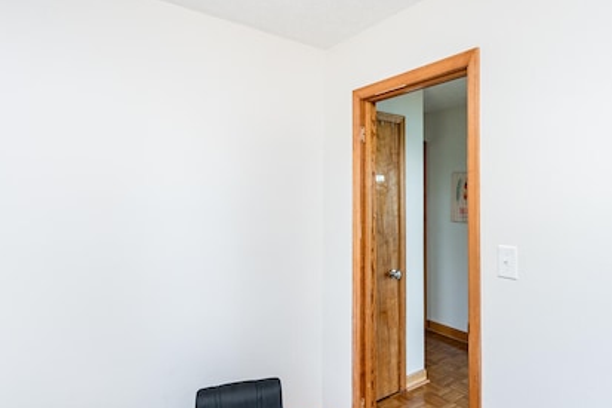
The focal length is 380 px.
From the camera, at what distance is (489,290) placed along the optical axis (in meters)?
1.52

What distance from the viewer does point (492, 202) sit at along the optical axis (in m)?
1.53

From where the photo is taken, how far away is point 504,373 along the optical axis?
4.78 feet

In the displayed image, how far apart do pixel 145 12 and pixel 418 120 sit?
2.11 metres

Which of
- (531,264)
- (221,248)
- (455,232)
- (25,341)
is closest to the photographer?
(531,264)

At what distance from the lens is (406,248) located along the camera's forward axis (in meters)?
3.09

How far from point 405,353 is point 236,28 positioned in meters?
2.69

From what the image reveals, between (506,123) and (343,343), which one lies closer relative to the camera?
(506,123)

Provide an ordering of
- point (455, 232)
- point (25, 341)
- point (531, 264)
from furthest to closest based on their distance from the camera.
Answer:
point (455, 232)
point (25, 341)
point (531, 264)

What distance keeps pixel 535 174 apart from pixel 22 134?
214 cm

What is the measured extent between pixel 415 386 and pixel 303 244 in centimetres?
171

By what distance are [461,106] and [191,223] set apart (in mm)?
3195

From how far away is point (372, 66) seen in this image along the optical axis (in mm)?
2221

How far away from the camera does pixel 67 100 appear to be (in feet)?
6.16

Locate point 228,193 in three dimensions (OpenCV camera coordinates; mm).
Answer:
(-431, -56, 2280)

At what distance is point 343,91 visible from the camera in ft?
8.13

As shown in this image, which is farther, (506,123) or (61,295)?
(61,295)

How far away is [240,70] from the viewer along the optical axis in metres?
2.33

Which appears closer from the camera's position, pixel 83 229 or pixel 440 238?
pixel 83 229

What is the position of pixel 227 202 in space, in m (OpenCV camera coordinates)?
(-0.44, 0.00, 2.27)

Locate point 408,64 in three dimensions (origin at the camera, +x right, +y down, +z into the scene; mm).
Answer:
(552, -734, 1974)

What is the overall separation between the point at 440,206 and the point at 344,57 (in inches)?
97.8

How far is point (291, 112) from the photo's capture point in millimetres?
2513
